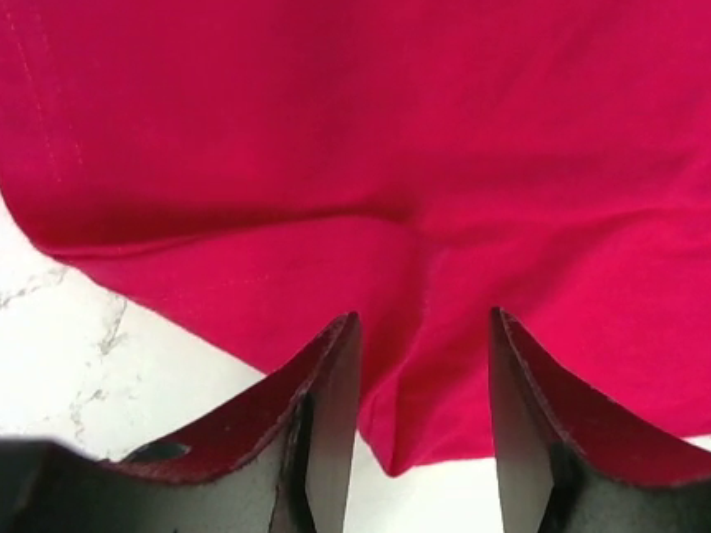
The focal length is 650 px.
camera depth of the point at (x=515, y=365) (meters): 0.11
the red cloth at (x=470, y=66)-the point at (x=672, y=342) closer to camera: red cloth at (x=470, y=66)
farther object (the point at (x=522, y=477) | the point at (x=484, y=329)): point at (x=484, y=329)
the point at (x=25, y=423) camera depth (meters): 0.22
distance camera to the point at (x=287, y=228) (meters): 0.19
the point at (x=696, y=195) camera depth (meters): 0.21
